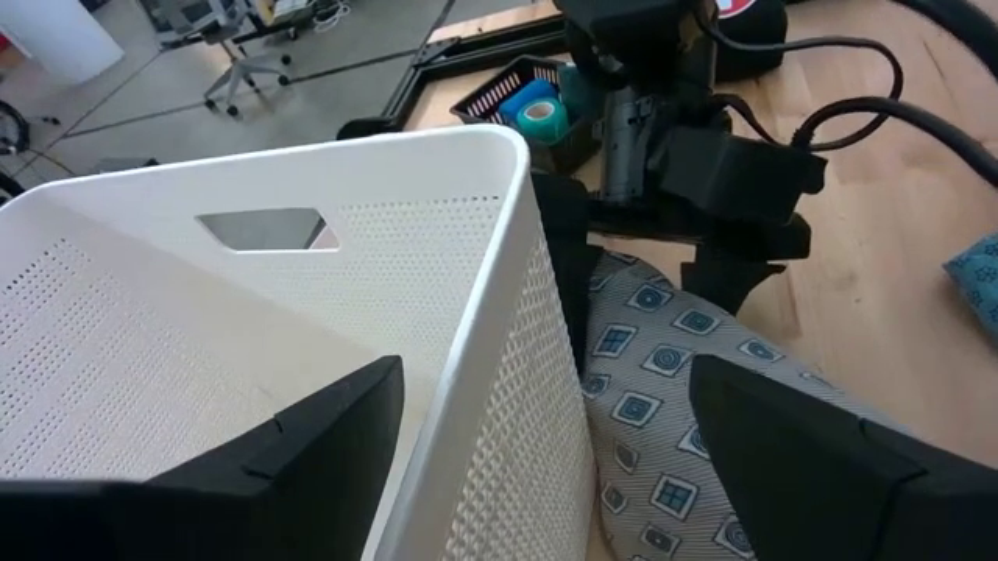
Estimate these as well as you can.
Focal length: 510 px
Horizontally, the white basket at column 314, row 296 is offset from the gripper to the left.
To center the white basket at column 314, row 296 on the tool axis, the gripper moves 4.3 inches to the left and 1.6 inches down.
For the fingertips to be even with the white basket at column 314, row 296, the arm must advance 5.9 inches.
